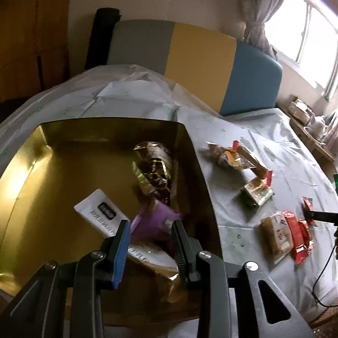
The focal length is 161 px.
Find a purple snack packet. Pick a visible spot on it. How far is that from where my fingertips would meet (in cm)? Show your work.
Where the fingertips would meet: pixel (150, 223), depth ≈ 13.1 cm
Purple snack packet: pixel (154, 221), depth ≈ 16.5 cm
Ahead = object depth - fingertip depth = 16.5 - 13.1 = 3.4 cm
Right of the fingertips ≈ 0.4 cm
Down from the fingertips ≈ 0.6 cm
Straight-line distance = √(ahead² + right² + down²) = √(3.4² + 0.4² + 0.6²) = 3.5 cm
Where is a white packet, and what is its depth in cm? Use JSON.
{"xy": [99, 213], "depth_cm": 19.2}
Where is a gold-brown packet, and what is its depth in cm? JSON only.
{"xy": [154, 166], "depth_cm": 21.1}
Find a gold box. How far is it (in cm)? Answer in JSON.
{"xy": [31, 187], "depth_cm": 20.7}
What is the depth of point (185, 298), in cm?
14.4
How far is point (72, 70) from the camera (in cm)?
102.4
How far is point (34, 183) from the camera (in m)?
0.212
